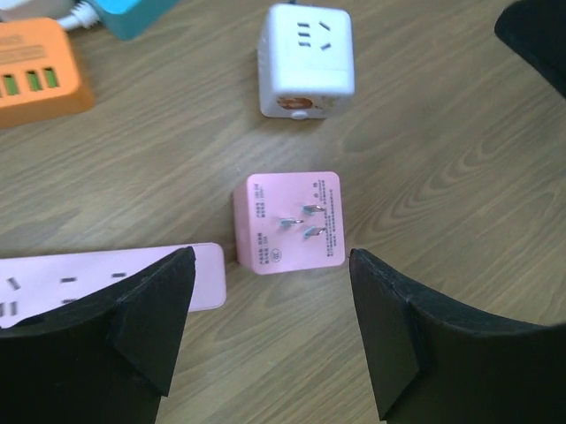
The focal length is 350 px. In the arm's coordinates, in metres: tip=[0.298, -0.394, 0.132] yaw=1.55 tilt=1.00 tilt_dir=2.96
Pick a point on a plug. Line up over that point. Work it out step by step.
Plug: pixel (287, 214)
Going straight down, the gripper lands at: (253, 253)
Gap right in the image ≈ 0.021 m
Gap up in the image ≈ 0.023 m
Image right, in the arm's axes = (cos(yaw), sin(yaw)) = (cos(1.55), sin(1.55)) = (0.021, 1.000)
Image up, in the arm's axes = (-sin(yaw), cos(yaw)) = (-1.000, 0.021)
Move = gap right * image right + gap up * image up = 0.021 * (0.021, 1.000) + 0.023 * (-1.000, 0.021) = (-0.023, 0.021) m
Goal = tip + move = (0.298, -0.394) + (-0.023, 0.021) = (0.275, -0.373) m
Length of the move = sqrt((-0.023)^2 + 0.021^2) = 0.031 m
Already lined up (within 0.02 m)? 0.031 >= 0.02, so no
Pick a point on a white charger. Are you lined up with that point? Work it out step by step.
White charger: pixel (305, 49)
Going straight down, the gripper lands at: (253, 253)
Gap right in the image ≈ 0.032 m
Gap up in the image ≈ 0.129 m
Image right, in the arm's axes = (cos(yaw), sin(yaw)) = (cos(1.55), sin(1.55)) = (0.021, 1.000)
Image up, in the arm's axes = (-sin(yaw), cos(yaw)) = (-1.000, 0.021)
Move = gap right * image right + gap up * image up = 0.032 * (0.021, 1.000) + 0.129 * (-1.000, 0.021) = (-0.128, 0.035) m
Goal = tip + move = (0.298, -0.394) + (-0.128, 0.035) = (0.170, -0.359) m
Length of the move = sqrt((-0.128)^2 + 0.035^2) = 0.133 m
Lined up (within 0.02 m)? 0.133 >= 0.02, so no
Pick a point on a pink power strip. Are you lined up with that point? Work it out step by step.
Pink power strip: pixel (38, 284)
Going straight down, the gripper lands at: (253, 253)
Gap right in the image ≈ -0.123 m
Gap up in the image ≈ -0.018 m
Image right, in the arm's axes = (cos(yaw), sin(yaw)) = (cos(1.55), sin(1.55)) = (0.021, 1.000)
Image up, in the arm's axes = (-sin(yaw), cos(yaw)) = (-1.000, 0.021)
Move = gap right * image right + gap up * image up = -0.123 * (0.021, 1.000) + (-0.018) * (-1.000, 0.021) = (0.015, -0.123) m
Goal = tip + move = (0.298, -0.394) + (0.015, -0.123) = (0.313, -0.517) m
Length of the move = sqrt(0.015^2 + (-0.123)^2) = 0.124 m
Lined up (within 0.02 m)? 0.124 >= 0.02, so no
